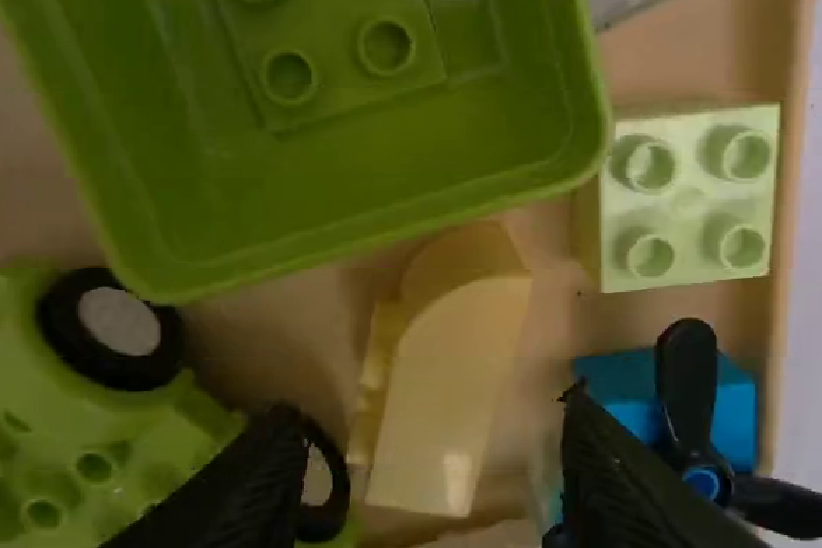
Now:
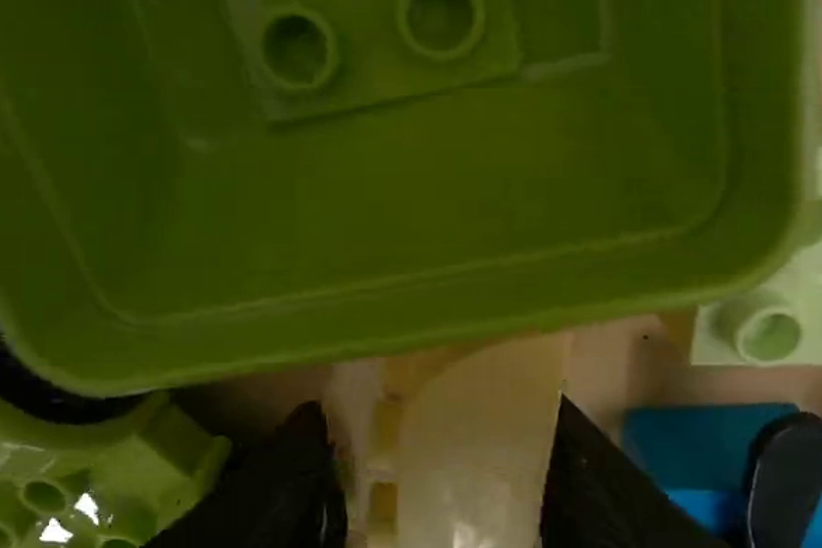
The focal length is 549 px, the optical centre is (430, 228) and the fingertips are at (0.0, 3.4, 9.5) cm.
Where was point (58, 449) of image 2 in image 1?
[112, 411]
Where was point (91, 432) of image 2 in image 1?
[138, 399]
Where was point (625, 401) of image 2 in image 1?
[570, 350]
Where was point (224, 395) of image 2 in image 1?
[235, 379]
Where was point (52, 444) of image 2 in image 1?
[109, 407]
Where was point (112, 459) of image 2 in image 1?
[150, 429]
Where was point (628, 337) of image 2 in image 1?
[565, 293]
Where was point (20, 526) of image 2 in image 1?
[71, 499]
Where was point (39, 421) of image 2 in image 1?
[101, 386]
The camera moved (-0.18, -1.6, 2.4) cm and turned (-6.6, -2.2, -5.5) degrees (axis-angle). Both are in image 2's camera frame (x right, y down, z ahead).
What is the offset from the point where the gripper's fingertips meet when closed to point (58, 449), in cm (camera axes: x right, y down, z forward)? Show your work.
Match in image 1: (112, 411)
Lens distortion: small
Without the rotation = (112, 411) rotated by (6.6, 2.2, 5.5) degrees = (135, 312)
Shift in y = 312 - 449 = -137 px
Pixels from centre = 312 - 228 = 84 px
Depth = (focal length * move down - pixels from centre * move ahead) / shift = (549 * (-1.6) - 84 * 2.4) / (-137) = (-878.4 - 201.6) / (-137) = -1080 / (-137) = 7.9 cm
Right of the camera = (x - centre x) * depth / focal length = (58 - 430) * 7.9 / 549 = -5.4 cm
Down from the camera = (y - centre y) * depth / focal length = (449 - 228) * 7.9 / 549 = 3.2 cm
Offset = (right, down, depth) - fingertips = (-5.4, 3.2, 7.9) - (0.0, 3.4, 9.5) = (-5.4, -0.2, -1.6) cm
Between the fingers? no
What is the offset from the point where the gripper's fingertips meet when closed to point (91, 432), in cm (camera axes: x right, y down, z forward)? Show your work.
Match in image 1: (138, 399)
Lens distortion: small
Without the rotation = (138, 399) rotated by (6.6, 2.2, 5.5) degrees = (160, 303)
Shift in y = 303 - 432 = -129 px
Pixels from centre = 303 - 228 = 75 px
Depth = (focal length * move down - pixels from centre * move ahead) / shift = (549 * (-1.6) - 75 * 2.4) / (-129) = (-878.4 - 180) / (-129) = -1058.4 / (-129) = 8.2 cm
Right of the camera = (x - centre x) * depth / focal length = (91 - 430) * 8.2 / 549 = -5.1 cm
Down from the camera = (y - centre y) * depth / focal length = (432 - 228) * 8.2 / 549 = 3.0 cm
Offset = (right, down, depth) - fingertips = (-5.1, 3.0, 8.2) - (0.0, 3.4, 9.5) = (-5.1, -0.4, -1.3) cm
Between the fingers? no
